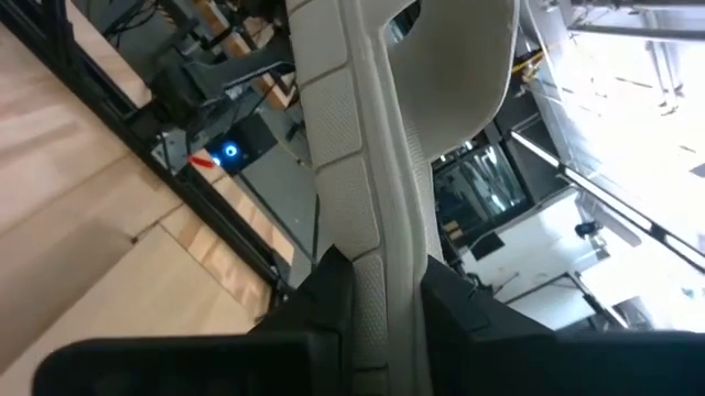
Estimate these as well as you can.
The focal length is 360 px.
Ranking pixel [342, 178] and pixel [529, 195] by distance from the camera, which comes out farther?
The more distant is pixel [529, 195].

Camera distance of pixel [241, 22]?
The depth is 58.2 inches.

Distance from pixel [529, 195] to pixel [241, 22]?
163.7 inches

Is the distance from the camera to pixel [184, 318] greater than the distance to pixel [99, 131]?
No

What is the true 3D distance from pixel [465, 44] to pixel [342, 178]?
Best guess: 2.5 inches.

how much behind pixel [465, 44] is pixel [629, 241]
Just about 157.5 inches.

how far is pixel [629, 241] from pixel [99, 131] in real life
About 201.6 inches, straight-line.

